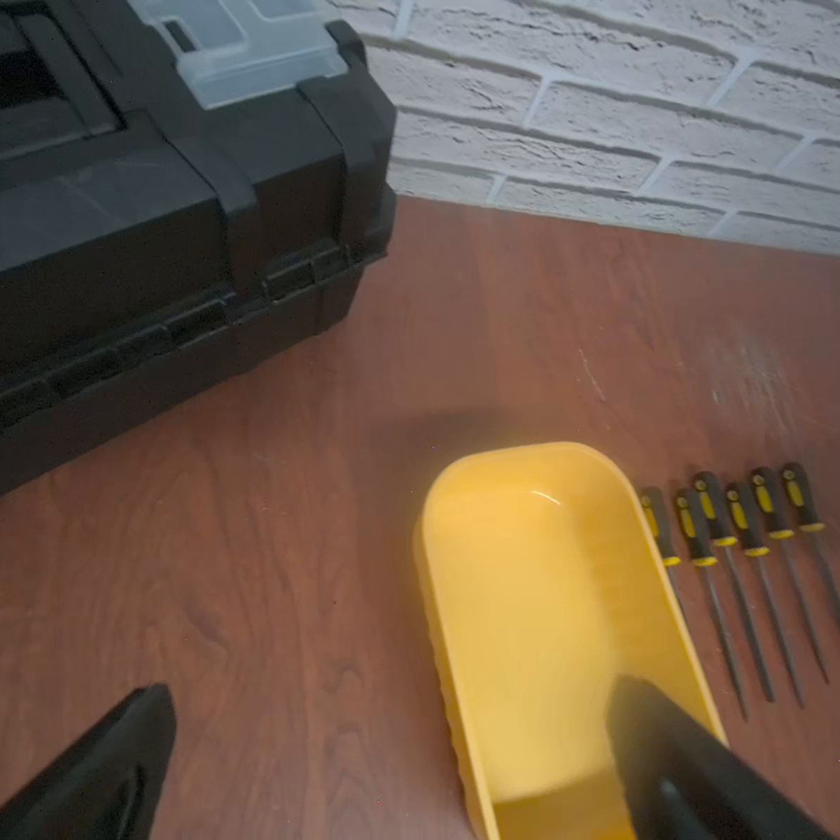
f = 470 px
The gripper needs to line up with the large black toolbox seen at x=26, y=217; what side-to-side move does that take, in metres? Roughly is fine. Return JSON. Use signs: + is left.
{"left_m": 0.15}
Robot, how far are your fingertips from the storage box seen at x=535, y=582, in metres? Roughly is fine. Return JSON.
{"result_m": 0.29}
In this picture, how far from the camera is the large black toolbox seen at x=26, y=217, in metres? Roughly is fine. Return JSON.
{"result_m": 0.18}
